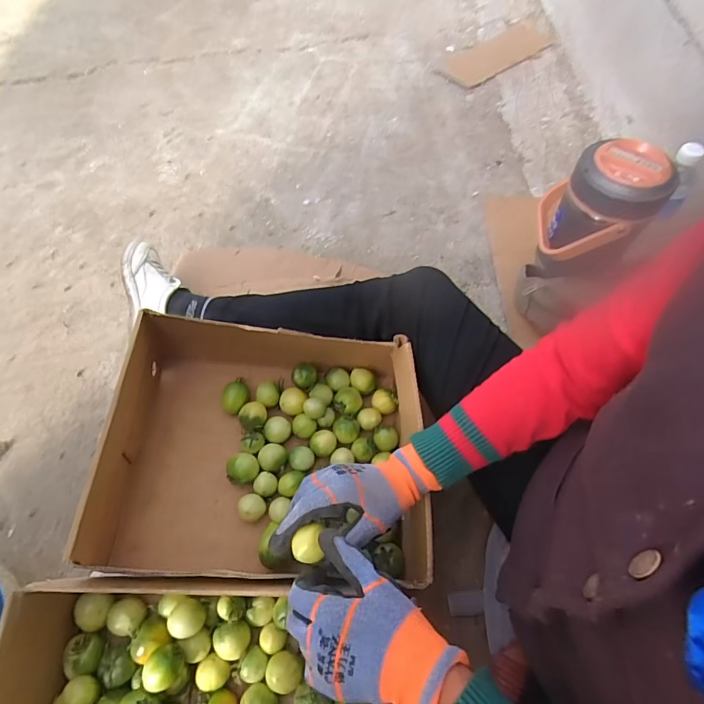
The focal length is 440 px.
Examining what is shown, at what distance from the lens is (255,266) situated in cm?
75.1

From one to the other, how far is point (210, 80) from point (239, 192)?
0.43 meters

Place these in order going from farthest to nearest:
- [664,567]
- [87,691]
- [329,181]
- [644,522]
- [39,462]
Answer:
[329,181] → [39,462] → [87,691] → [644,522] → [664,567]

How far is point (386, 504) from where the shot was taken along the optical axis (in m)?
0.40

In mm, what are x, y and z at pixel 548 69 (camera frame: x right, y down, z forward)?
(511, -734, 1131)

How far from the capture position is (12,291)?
84.8 centimetres

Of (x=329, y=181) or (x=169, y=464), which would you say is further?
(x=329, y=181)

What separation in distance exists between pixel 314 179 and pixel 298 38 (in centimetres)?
57.6

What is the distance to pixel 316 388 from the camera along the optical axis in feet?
1.91

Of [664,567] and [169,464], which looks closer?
[664,567]

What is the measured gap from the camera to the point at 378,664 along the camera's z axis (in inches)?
12.39

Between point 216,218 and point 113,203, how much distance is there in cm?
24.4

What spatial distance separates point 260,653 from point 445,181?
0.91 meters

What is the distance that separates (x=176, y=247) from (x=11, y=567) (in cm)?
59.8

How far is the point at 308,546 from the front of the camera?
1.241 feet

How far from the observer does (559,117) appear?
1034 millimetres

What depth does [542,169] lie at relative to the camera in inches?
37.36

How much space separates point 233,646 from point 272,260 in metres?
0.56

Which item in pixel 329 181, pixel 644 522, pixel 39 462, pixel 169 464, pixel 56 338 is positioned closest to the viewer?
pixel 644 522

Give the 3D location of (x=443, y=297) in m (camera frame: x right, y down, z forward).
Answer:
(0.116, -0.070, 0.552)

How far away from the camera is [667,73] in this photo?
792 mm

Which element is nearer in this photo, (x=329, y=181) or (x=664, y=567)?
(x=664, y=567)

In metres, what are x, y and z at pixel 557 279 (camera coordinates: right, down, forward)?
(0.333, -0.117, 0.704)
